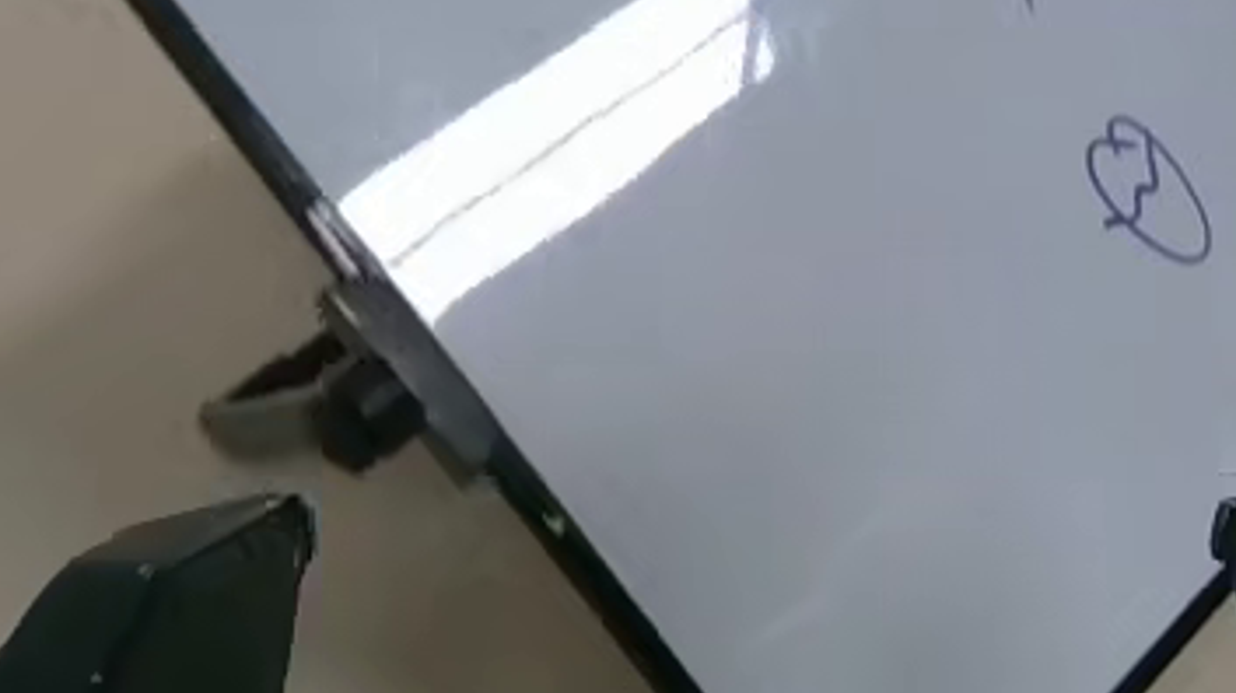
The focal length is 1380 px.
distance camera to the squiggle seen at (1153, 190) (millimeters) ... 243
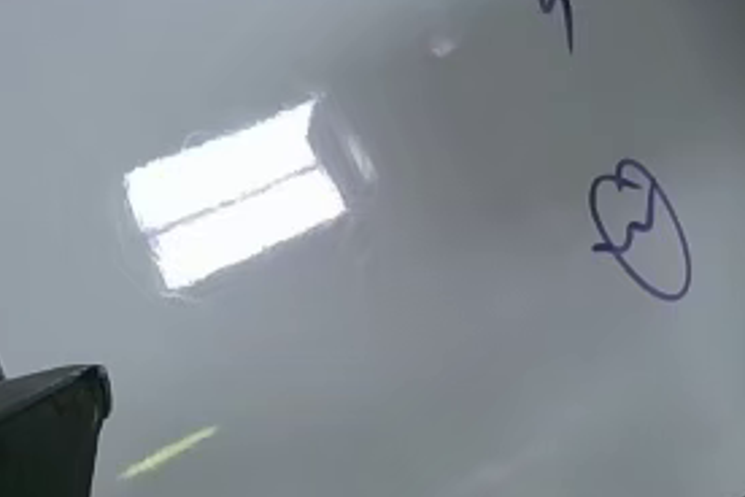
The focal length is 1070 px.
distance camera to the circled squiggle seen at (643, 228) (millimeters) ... 212
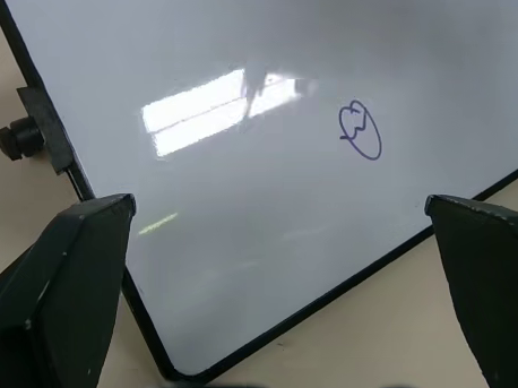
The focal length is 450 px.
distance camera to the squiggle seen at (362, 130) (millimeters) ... 211
